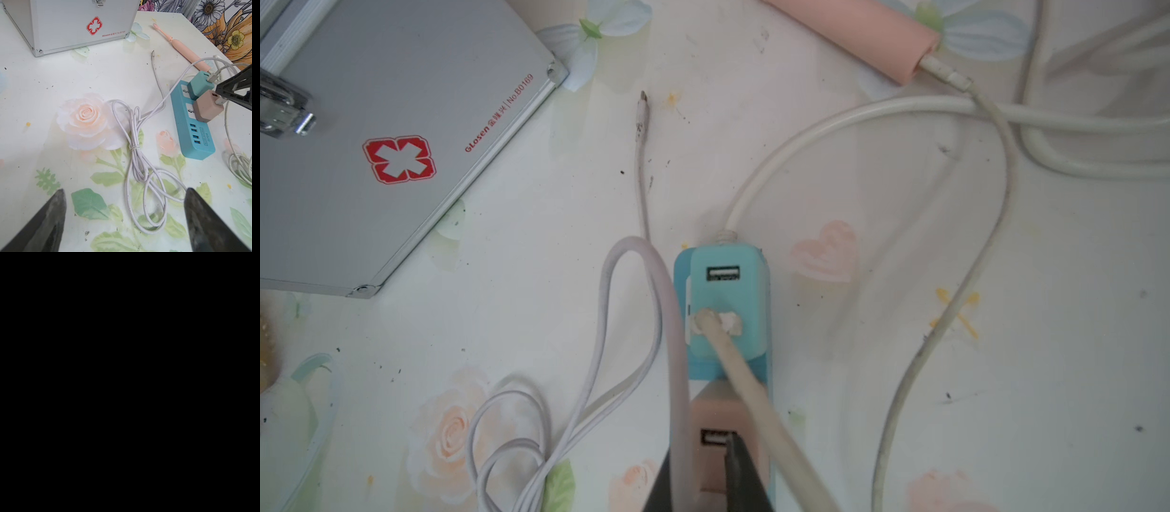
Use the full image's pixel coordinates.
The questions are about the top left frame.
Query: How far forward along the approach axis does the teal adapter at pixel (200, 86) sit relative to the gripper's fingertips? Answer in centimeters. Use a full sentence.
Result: Depth-wise, along the approach, the teal adapter at pixel (200, 86) lies in front of the fingers by 25.0 cm.
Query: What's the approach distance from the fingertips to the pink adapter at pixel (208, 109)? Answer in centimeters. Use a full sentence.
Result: The gripper's remaining advance to be level with the pink adapter at pixel (208, 109) is 20.6 cm.
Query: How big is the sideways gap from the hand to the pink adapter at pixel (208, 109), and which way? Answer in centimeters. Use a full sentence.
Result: Lining my fingers up with the pink adapter at pixel (208, 109) takes a sideways move of 14.7 cm right.
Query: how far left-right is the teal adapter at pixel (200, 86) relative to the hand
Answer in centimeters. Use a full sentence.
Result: The left-right offset of the teal adapter at pixel (200, 86) with respect to the end effector is 14.4 cm right.
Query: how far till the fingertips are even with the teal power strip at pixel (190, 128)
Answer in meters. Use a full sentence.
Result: The fingertips would draw even with the teal power strip at pixel (190, 128) after a forward move of 0.196 m.
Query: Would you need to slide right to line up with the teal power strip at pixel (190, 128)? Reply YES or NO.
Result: YES
